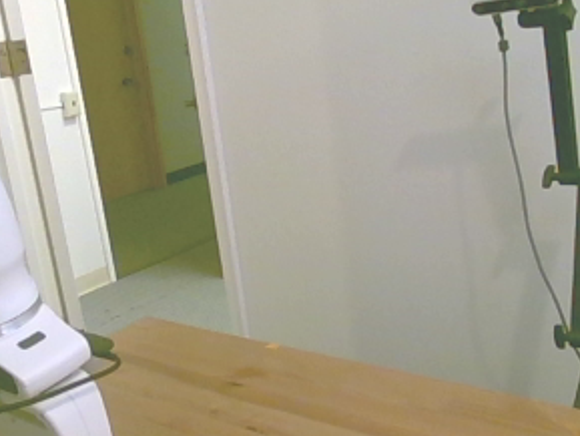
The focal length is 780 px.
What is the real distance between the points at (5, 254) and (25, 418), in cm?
13.6
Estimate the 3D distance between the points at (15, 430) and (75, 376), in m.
0.089
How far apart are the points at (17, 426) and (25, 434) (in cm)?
1.0
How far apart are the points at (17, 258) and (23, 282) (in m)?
0.022
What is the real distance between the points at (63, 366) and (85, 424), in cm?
4.9
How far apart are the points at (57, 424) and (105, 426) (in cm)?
4.3
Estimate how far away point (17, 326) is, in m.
0.605
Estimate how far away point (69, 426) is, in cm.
58.7
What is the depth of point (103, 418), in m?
0.610
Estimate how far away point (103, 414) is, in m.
0.610
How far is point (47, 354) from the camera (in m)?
0.589
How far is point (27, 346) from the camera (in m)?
0.594
